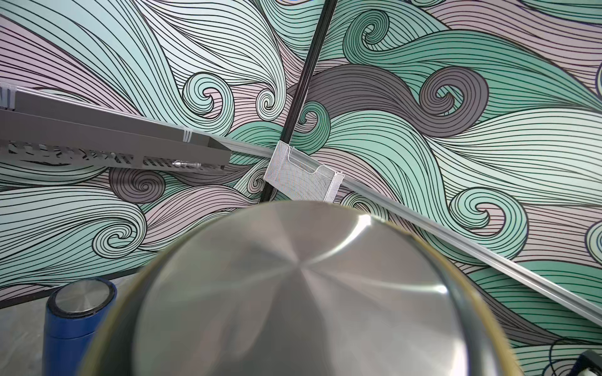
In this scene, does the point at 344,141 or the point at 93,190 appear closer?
the point at 93,190

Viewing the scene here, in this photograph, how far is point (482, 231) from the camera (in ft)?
1.679

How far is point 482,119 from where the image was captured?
504mm

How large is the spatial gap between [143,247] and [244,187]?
1.185ft

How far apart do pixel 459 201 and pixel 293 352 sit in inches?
24.72

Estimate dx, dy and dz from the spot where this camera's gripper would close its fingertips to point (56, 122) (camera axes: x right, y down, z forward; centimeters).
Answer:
(-33.1, -13.9, 19.4)

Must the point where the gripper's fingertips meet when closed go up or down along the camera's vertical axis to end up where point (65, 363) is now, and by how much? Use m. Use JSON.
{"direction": "down", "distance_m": 0.145}

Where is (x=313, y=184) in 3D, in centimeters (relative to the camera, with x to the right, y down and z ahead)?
(5.3, -2.1, 69.0)

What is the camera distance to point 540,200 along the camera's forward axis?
0.453m

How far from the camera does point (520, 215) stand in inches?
18.58

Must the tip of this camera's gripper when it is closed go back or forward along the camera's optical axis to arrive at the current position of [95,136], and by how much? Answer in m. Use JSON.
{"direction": "forward", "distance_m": 0.229}

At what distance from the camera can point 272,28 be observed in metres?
0.617

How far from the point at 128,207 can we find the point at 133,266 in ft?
0.598

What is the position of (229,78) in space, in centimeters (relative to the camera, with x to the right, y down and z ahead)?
(-18.9, -29.9, 59.3)

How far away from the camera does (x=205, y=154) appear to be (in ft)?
1.564

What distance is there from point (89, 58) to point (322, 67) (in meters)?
0.624

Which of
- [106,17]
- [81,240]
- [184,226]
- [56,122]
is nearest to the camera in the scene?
[56,122]

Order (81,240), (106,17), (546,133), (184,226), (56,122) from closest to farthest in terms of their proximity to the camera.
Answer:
(56,122) < (106,17) < (546,133) < (81,240) < (184,226)

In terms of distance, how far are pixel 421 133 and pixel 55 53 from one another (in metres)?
0.787

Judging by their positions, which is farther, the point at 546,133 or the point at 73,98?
the point at 546,133

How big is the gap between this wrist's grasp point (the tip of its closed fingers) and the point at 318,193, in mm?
590

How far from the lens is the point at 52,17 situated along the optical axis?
338 mm

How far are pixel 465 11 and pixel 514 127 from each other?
29.0cm

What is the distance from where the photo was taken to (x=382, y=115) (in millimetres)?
638

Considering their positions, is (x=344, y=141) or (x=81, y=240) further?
(x=344, y=141)

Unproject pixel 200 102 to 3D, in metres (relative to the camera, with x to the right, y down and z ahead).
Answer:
(-0.259, -0.222, 0.563)

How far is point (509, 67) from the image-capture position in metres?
0.473
